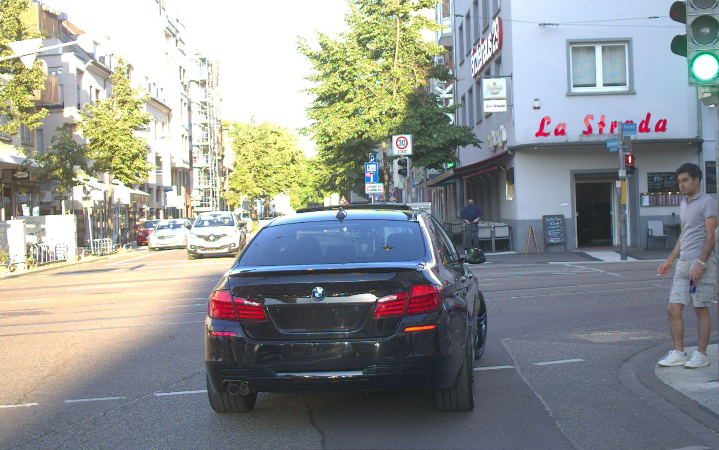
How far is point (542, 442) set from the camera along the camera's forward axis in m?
8.09

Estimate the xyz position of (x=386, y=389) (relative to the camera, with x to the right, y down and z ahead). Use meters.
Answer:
(0.18, 1.04, 8.00)

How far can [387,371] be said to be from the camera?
313 inches

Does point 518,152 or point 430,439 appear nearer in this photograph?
point 430,439

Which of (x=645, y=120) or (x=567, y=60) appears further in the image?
(x=567, y=60)

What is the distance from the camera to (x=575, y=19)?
127 ft

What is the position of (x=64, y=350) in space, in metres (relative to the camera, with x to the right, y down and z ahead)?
(-3.07, 1.35, 13.47)

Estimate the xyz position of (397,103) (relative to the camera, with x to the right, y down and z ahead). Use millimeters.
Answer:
(1327, -3842, 42357)

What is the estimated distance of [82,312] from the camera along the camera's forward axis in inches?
754

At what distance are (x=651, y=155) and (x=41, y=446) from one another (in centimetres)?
3264

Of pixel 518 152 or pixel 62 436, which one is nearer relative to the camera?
pixel 62 436

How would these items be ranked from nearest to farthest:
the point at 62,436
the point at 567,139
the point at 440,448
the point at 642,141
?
the point at 440,448 < the point at 62,436 < the point at 642,141 < the point at 567,139

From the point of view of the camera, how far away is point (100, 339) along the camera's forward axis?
14.6 meters

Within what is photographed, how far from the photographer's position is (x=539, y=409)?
919 centimetres

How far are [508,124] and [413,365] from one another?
36.5 meters

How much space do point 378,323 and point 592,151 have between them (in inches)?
1247

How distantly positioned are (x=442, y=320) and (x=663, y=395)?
2.64m

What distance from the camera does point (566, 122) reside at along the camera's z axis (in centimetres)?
3882

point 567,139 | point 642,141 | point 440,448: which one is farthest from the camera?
point 567,139

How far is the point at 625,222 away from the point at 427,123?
7088mm

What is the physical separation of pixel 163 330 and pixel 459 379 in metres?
8.24

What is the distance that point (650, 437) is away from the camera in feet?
26.8

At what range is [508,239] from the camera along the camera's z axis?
44610 millimetres
